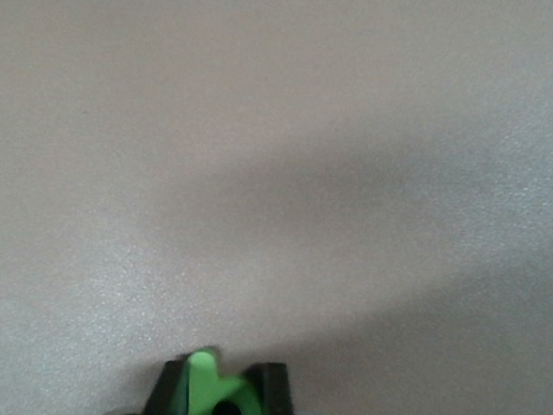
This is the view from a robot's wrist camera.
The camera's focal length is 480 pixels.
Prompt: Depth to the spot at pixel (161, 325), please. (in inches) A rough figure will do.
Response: 6 in or so.

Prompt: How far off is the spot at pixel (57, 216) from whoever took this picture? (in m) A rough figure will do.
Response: Approximately 0.17 m.

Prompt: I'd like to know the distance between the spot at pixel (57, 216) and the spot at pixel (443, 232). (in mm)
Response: About 135 mm.

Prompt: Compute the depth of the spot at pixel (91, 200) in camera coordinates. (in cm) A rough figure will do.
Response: The spot at pixel (91, 200) sits about 17 cm away.

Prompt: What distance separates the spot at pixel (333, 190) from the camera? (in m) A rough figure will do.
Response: Around 0.17 m.

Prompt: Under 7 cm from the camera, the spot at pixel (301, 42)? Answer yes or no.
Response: No

